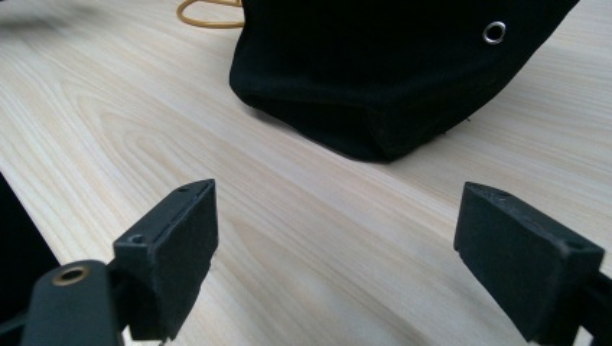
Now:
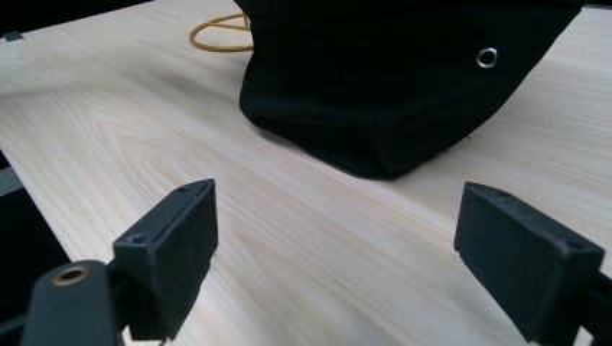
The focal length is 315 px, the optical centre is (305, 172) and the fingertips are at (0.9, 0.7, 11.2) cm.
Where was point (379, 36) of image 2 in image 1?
[380, 8]
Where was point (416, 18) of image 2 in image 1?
out of view
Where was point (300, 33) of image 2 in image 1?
[295, 4]
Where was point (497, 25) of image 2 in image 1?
out of view
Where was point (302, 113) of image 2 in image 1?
[295, 90]
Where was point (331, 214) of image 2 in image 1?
[325, 197]
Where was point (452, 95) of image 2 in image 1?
[455, 74]
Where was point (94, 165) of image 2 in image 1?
[73, 142]
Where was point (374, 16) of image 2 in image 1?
out of view
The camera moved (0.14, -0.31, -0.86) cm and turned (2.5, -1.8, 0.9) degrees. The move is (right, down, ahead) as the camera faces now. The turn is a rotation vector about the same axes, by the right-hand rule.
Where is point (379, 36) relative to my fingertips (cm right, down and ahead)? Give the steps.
In image 1: (380, 8)
Lens distortion: small, but the parallax is too slight for a reliable depth
Depth ≈ 14.9 cm
Right of the camera = (x - centre x) * depth / focal length = (379 - 305) * 14.9 / 315 = 3.5 cm
Down from the camera = (y - centre y) * depth / focal length = (36 - 172) * 14.9 / 315 = -6.4 cm
Offset = (right, down, depth) - fingertips = (3.5, -6.4, 14.9) - (0.9, 0.7, 11.2) = (2.6, -7.1, 3.7) cm
Between the fingers? no
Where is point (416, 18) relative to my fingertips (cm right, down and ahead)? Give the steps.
In image 1: out of view, so can't triangulate
Depth ≈ 13.9 cm
Right of the camera = (x - centre x) * depth / focal length = (416 - 305) * 13.9 / 315 = 4.9 cm
Down from the camera = (y - centre y) * depth / focal length = (18 - 172) * 13.9 / 315 = -6.8 cm
Offset = (right, down, depth) - fingertips = (4.9, -6.8, 13.9) - (0.9, 0.7, 11.2) = (4.0, -7.5, 2.7) cm
Between the fingers? no
